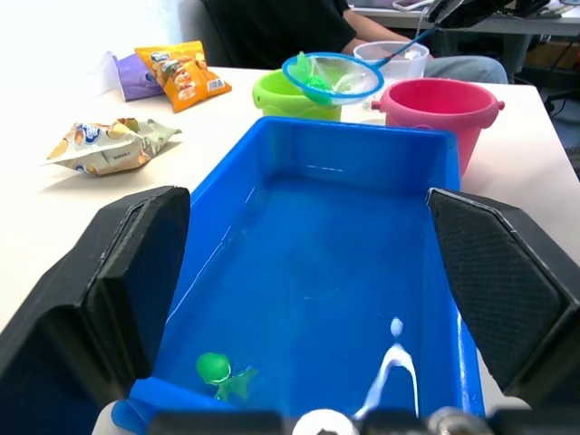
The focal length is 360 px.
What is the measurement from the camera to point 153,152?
45.8 centimetres

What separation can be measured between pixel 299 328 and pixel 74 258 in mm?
184

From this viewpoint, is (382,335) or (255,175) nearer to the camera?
(382,335)

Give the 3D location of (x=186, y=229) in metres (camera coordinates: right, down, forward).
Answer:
(-0.028, 0.003, 0.096)

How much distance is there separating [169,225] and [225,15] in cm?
97.1

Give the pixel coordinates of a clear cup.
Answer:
[403, 69]

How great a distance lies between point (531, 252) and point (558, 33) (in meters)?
1.27

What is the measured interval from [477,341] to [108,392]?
0.07 metres

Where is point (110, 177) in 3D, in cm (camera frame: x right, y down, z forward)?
(-21.4, -5.0, 42.5)

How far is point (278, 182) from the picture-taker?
37.8 centimetres

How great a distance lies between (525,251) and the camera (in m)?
0.06

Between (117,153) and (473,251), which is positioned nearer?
(473,251)

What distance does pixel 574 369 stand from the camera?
55 millimetres

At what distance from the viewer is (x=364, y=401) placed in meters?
0.18

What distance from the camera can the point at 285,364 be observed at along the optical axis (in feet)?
0.67

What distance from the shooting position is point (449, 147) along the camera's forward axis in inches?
11.42

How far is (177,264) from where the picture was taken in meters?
0.09

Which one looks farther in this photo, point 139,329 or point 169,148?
point 169,148
